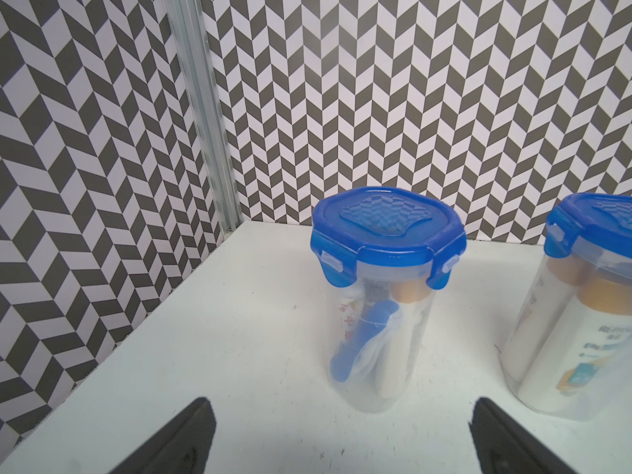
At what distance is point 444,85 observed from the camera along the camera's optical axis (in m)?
0.38

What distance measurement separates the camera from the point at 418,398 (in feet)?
0.68

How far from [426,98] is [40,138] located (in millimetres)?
437

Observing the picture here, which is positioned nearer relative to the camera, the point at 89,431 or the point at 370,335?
the point at 370,335

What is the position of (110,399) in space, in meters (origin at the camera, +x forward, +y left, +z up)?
(0.228, 0.174, -0.130)

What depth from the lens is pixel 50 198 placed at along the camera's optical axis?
0.857ft

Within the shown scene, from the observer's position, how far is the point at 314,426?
0.20 meters

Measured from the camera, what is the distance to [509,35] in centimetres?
34.0

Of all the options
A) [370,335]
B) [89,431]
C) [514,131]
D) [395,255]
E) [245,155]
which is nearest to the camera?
[395,255]

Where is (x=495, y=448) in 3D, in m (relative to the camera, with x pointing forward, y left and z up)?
(0.068, -0.050, -0.056)

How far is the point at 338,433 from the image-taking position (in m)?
0.19

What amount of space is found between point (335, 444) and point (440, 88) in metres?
0.42

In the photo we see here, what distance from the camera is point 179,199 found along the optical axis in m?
0.42

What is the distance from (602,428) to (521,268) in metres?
0.21

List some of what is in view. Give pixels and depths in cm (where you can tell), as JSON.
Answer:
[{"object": "gold-capped tube", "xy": [410, 291]}, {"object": "blue toothbrush", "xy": [358, 344], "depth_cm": 16.7}]

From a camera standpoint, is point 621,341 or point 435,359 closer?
point 621,341

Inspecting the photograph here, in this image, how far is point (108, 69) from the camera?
314 mm

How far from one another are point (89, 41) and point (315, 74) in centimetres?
25.8
